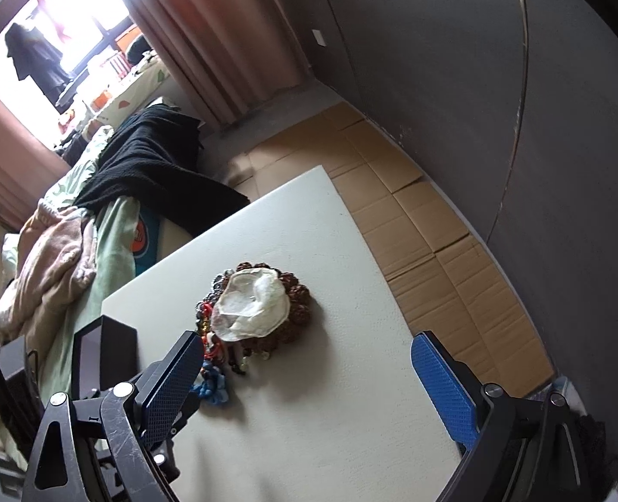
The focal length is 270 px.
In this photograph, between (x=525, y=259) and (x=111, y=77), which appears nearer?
(x=525, y=259)

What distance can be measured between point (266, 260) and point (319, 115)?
1.132 meters

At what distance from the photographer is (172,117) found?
0.958 m

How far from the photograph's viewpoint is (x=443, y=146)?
0.589m

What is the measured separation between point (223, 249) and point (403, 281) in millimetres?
489

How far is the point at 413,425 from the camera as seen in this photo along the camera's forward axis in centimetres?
14.5

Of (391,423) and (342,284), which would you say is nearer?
(391,423)

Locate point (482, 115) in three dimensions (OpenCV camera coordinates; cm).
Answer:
(32.9, -26.1, 37.7)

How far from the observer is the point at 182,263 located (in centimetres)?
32.0

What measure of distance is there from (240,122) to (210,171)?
414mm

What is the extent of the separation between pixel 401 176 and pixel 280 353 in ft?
2.489

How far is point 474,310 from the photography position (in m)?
0.537

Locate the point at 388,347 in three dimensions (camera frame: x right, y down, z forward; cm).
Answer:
(5.9, 7.1, 18.2)

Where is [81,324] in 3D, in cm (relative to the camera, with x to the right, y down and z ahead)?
(-45.5, 14.2, 37.0)

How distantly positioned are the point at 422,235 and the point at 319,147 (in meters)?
0.591

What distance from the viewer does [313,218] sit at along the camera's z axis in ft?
0.888

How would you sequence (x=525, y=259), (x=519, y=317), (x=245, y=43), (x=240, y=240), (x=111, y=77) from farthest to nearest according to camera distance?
(x=111, y=77) > (x=245, y=43) > (x=519, y=317) > (x=525, y=259) > (x=240, y=240)

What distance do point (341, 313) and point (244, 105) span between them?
1.512 m

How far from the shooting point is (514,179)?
37.8 centimetres

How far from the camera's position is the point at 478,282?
0.563 m

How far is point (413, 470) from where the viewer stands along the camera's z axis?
127mm

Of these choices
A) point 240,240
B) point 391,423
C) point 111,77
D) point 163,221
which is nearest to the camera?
point 391,423

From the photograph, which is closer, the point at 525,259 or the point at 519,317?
the point at 525,259
